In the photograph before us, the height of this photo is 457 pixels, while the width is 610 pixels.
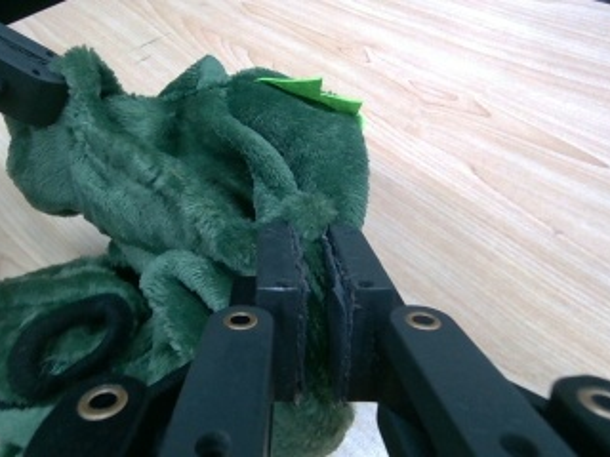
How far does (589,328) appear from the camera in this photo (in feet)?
0.631

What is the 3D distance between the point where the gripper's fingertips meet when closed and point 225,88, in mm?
67

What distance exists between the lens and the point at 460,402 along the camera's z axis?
0.054 meters

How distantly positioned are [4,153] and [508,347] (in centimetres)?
32.8

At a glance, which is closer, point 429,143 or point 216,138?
point 216,138

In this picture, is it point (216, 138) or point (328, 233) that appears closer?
point (328, 233)

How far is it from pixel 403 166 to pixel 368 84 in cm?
8.6

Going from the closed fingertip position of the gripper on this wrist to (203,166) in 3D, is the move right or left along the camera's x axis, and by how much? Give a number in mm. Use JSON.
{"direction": "left", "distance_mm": 32}

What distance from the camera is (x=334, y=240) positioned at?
9.3cm

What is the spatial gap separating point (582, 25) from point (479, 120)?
0.498ft

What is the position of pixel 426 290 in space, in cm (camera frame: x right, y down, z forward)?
(5.8, 3.0, 20.4)

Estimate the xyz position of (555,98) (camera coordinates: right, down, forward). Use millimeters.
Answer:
(167, -87, 290)

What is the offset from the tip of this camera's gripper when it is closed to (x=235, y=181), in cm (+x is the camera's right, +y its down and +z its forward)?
(-2.0, -2.1, 1.1)

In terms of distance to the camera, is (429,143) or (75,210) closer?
(75,210)

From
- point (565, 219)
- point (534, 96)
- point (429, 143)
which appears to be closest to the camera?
point (565, 219)

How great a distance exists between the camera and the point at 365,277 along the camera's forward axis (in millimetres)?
79

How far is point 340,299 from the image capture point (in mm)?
81

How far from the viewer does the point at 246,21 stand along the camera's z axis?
0.369 m

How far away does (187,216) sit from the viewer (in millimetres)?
108

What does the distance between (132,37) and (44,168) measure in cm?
25.8

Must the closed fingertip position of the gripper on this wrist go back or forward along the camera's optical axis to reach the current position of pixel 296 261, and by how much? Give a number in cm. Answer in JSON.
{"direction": "back", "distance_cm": 2.8}

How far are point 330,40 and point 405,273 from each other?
22.4 centimetres

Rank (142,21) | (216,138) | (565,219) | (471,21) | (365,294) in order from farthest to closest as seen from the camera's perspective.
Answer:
(142,21)
(471,21)
(565,219)
(216,138)
(365,294)

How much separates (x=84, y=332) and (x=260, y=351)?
13.1 cm

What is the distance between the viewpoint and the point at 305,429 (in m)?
0.089

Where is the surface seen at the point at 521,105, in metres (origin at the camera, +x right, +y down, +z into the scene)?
(0.143, -0.082, 0.287)

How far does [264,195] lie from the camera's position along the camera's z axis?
0.336ft
